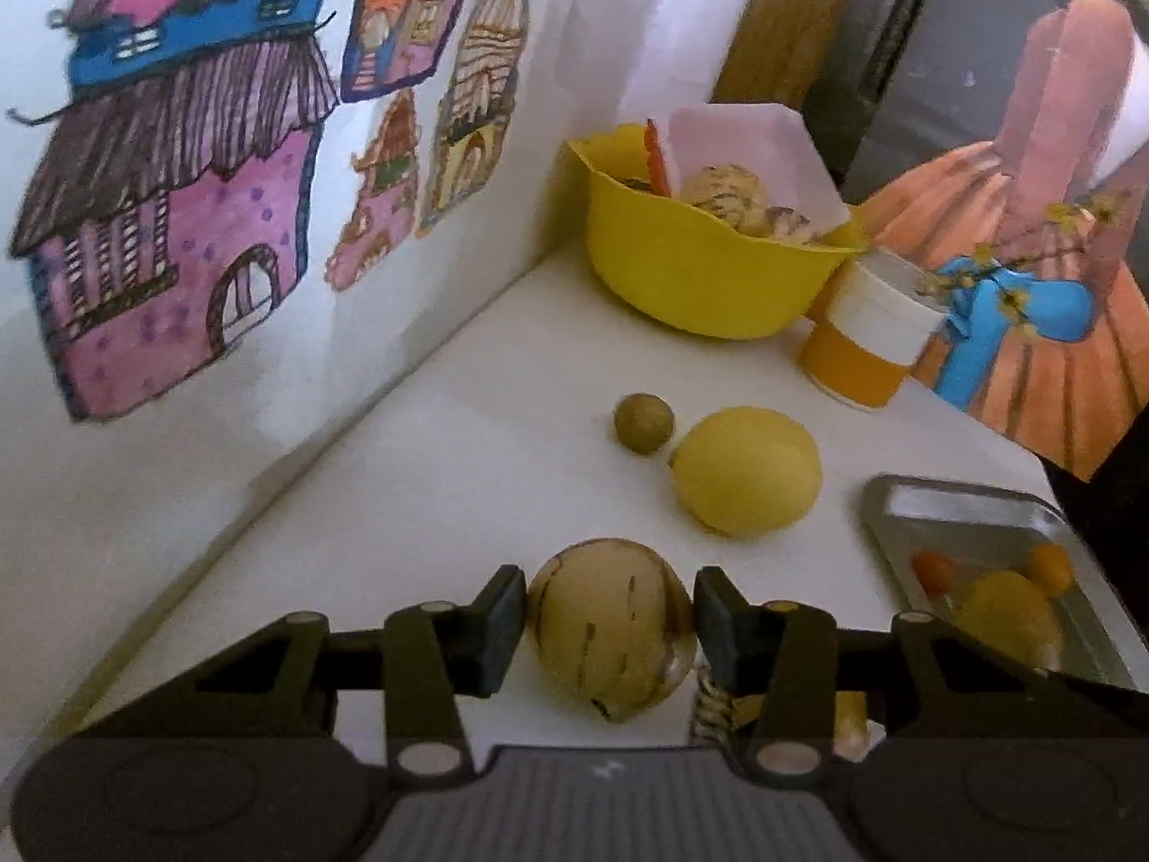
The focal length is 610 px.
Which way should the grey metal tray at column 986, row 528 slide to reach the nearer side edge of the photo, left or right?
right
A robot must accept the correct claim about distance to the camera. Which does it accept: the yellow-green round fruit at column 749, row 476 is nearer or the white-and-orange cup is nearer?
the yellow-green round fruit is nearer
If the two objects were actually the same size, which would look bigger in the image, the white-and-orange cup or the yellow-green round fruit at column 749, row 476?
the yellow-green round fruit
